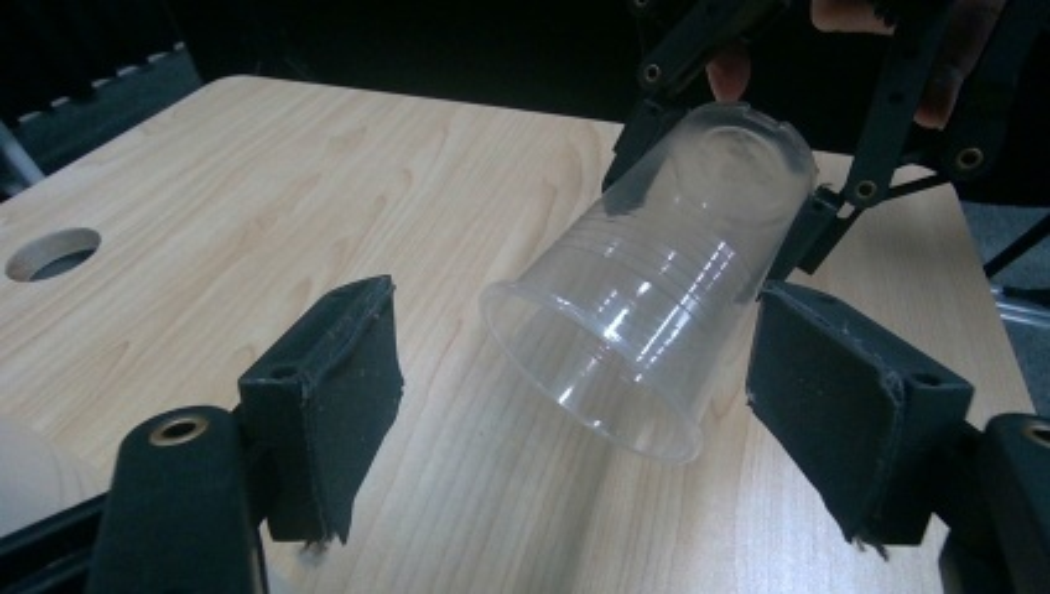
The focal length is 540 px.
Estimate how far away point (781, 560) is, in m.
0.19
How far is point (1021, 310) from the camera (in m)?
1.05
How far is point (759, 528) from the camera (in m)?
0.20
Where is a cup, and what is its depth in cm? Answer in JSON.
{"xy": [615, 320], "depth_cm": 12.2}
